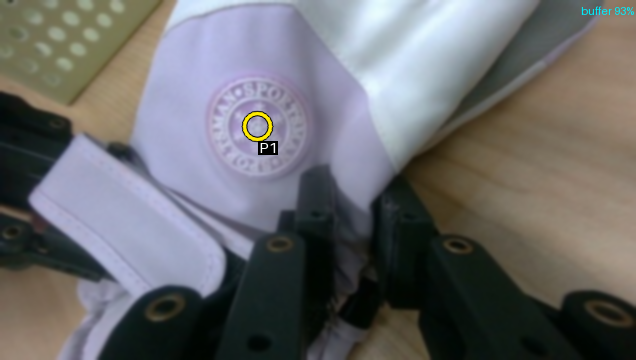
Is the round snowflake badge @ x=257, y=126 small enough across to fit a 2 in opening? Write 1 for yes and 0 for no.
1
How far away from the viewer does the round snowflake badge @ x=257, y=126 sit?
3.4 in
